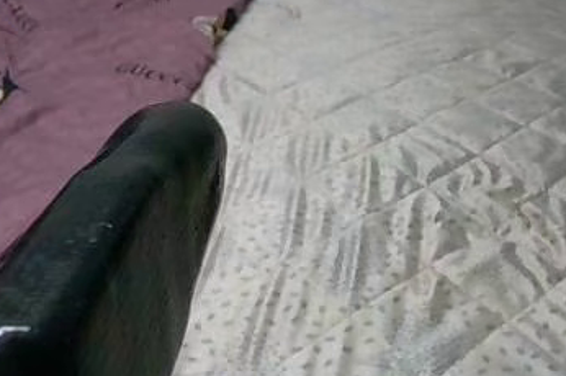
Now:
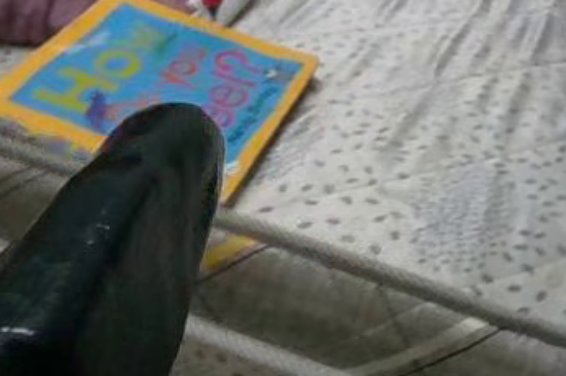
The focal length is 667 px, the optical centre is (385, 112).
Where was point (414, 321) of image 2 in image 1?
out of view
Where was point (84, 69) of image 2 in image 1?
out of view
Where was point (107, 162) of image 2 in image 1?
on the gripper
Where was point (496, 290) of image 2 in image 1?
out of view
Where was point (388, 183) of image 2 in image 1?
out of view
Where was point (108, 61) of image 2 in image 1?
out of view
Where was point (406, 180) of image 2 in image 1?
out of view
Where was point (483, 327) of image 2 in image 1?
out of view
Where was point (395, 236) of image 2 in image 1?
out of view
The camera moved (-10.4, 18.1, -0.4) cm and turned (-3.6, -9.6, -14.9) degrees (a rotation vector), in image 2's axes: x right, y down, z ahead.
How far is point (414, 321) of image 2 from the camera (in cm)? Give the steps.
In image 1: out of view, so can't triangulate
Estimated depth ≈ 38.4 cm
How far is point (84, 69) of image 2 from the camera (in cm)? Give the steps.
In image 1: out of view, so can't triangulate
Estimated depth ≈ 47.8 cm
